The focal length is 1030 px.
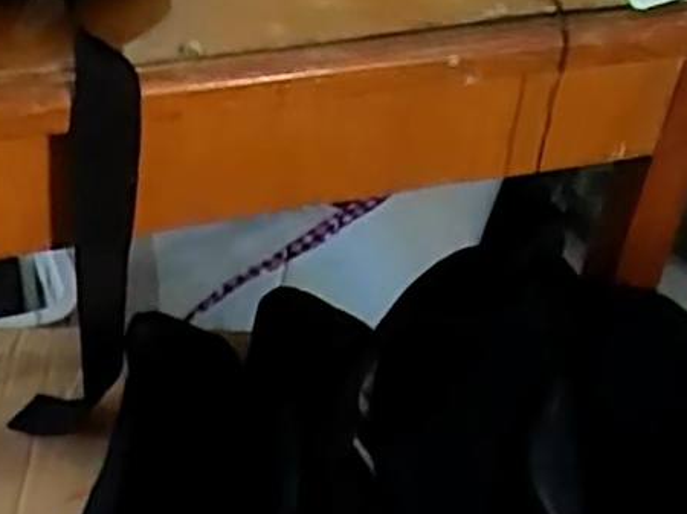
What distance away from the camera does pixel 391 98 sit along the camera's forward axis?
537 millimetres

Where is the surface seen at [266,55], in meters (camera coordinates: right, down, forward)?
(-0.038, -0.099, 0.504)

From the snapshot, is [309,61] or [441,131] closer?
[309,61]

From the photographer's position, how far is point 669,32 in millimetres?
583

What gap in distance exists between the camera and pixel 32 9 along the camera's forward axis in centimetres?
50.4

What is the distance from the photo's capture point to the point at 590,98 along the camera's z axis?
0.61m

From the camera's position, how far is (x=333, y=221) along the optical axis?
3.578 feet

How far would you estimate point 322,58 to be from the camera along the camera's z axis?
509 millimetres

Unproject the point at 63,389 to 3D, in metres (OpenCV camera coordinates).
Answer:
(-0.187, 0.088, 0.698)

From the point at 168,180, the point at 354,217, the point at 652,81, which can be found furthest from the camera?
the point at 354,217

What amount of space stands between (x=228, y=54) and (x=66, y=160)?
0.324ft

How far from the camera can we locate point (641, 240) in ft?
2.30

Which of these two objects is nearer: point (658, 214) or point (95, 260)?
point (95, 260)

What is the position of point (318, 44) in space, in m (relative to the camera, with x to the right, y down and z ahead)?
(-0.013, -0.105, 0.510)

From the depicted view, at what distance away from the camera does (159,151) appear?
52.3 cm

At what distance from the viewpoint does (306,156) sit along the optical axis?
21.91 inches

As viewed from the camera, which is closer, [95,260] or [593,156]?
[95,260]

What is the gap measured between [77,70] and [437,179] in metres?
0.23

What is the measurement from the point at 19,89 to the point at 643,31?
340mm

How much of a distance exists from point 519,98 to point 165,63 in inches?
7.79

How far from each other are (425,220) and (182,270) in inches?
11.40

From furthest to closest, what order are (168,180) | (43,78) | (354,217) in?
1. (354,217)
2. (168,180)
3. (43,78)

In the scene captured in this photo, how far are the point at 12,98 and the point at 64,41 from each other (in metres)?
0.04
